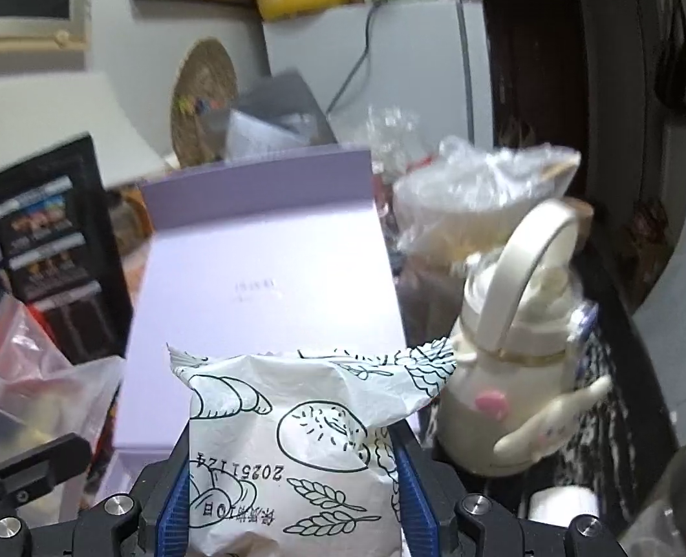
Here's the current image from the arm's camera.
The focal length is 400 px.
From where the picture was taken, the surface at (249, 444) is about 0.091 metres away.
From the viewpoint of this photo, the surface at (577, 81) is 2.758 metres away.
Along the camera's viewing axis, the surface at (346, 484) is 0.085 metres out.
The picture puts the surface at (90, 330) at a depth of 0.326 metres.
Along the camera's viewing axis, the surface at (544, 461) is 0.272 metres out.
